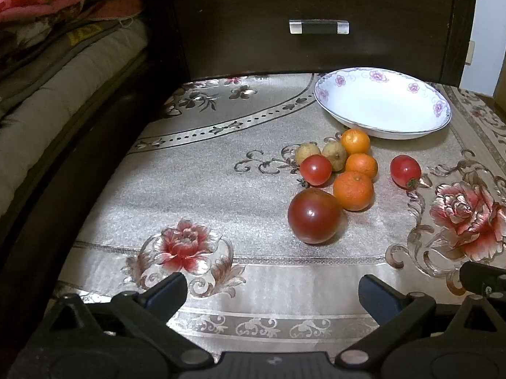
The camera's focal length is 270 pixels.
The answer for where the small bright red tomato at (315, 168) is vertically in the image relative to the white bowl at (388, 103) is down.
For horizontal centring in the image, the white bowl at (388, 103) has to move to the left.
